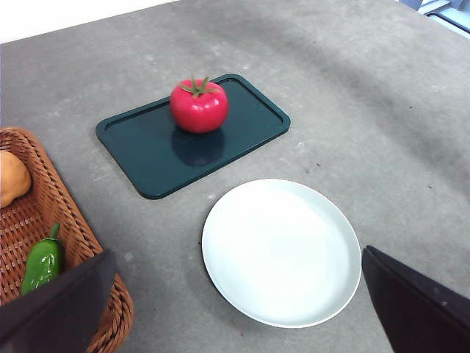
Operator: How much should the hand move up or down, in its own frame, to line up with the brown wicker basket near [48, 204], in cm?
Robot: down by 8.4
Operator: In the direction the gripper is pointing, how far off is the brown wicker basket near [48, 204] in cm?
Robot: 22.4
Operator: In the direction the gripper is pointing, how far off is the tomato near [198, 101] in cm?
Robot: 37.1
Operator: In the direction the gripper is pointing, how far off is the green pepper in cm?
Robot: 16.6
